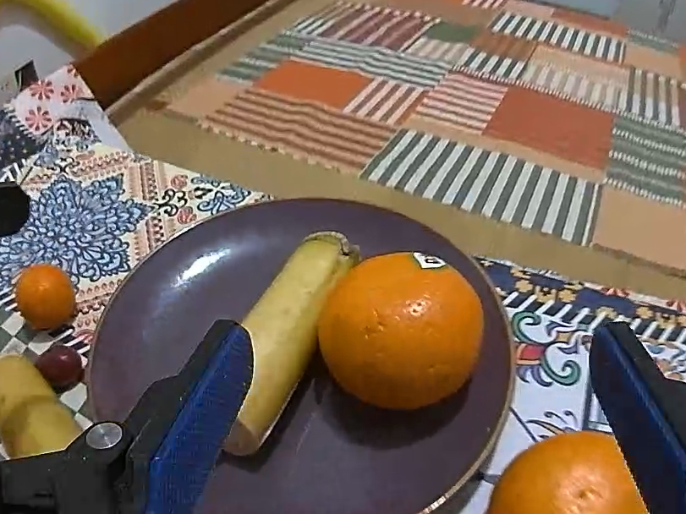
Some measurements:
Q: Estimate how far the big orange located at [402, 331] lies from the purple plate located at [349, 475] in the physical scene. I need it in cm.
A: Close to 6.5cm.
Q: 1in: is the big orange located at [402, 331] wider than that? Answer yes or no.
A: yes
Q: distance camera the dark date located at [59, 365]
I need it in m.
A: Roughly 0.205m from the viewpoint.
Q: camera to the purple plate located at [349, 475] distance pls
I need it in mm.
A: Somewhere near 185mm.
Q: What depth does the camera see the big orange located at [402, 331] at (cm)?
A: Roughly 18.4cm from the viewpoint.
